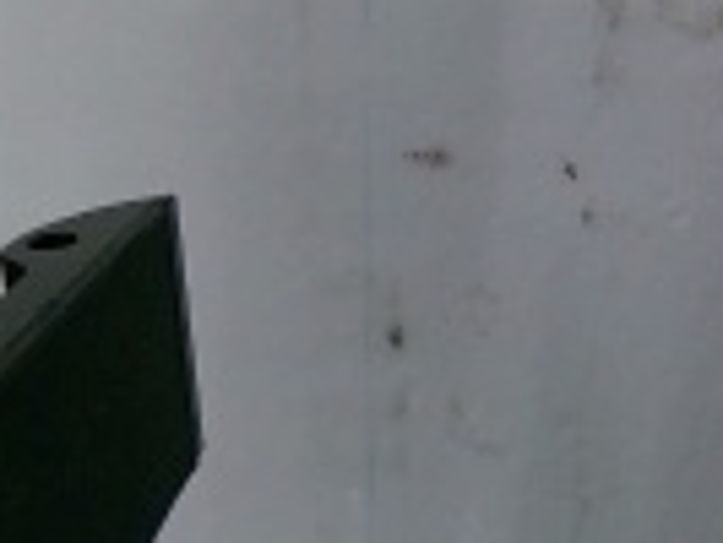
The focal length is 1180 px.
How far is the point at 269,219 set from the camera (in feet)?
0.68

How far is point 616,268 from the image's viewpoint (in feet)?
0.63

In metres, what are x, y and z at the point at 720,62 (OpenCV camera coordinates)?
(0.057, -0.033, 0.180)

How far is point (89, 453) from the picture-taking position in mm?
92

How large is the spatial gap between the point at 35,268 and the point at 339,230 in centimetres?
11.0

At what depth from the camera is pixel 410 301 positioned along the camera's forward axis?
0.20 m

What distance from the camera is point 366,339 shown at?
0.21 metres

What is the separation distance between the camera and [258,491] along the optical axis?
0.720 feet

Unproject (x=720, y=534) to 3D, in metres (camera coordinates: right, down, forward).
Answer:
(0.062, 0.045, 0.197)

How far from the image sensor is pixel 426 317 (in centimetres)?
20.3

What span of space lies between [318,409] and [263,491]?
0.02 meters

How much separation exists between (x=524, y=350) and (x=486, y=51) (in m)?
0.05

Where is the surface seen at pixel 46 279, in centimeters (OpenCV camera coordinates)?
(-2.3, 0.1, 9.4)

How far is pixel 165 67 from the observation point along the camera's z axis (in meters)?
0.21

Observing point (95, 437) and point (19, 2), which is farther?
point (19, 2)

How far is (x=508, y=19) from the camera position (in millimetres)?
188

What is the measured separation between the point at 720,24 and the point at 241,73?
8.0cm

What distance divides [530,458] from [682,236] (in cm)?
4.7
